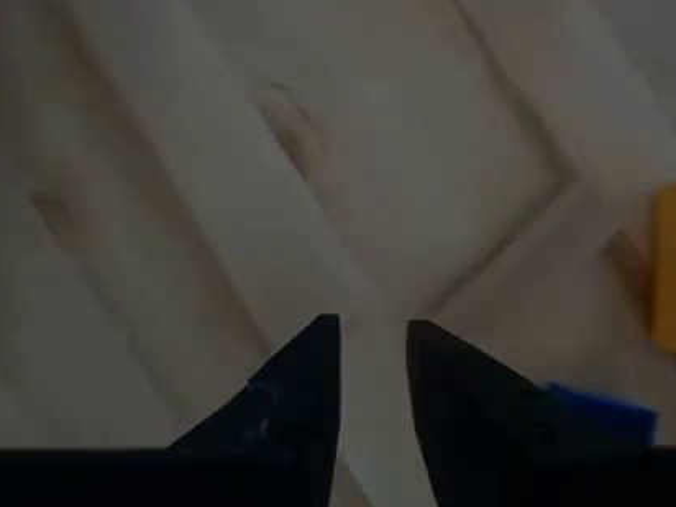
Q: What's the camera depth reading for the spot at (117, 205)?
A: 8.0 in
Q: I need to know: is the spot at (402, 397) over 6 in from the camera? (yes/no)
A: yes
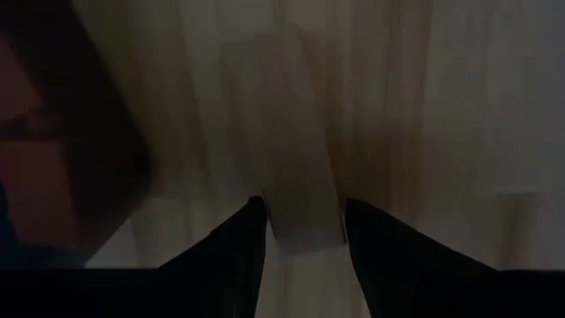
Q: What's the camera depth reading for the spot at (477, 244)?
A: 4.3 in
Q: I need to know: is the spot at (192, 208) over 10 in from the camera? (yes/no)
A: no
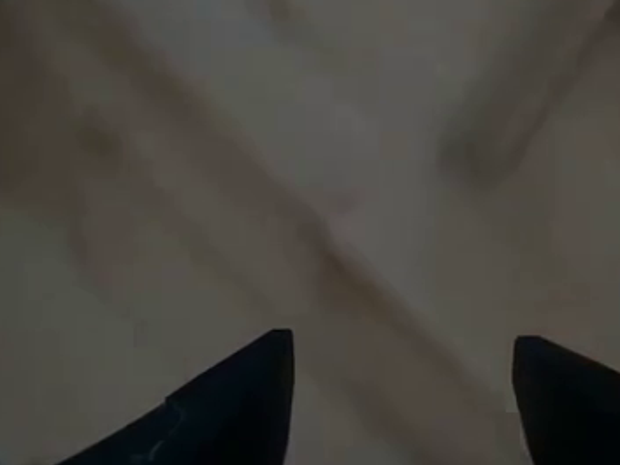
Q: What's the camera depth reading for the spot at (322, 369)?
A: 9.2 in
Q: I need to know: is the spot at (72, 4) over 5 in from the camera? (yes/no)
A: yes
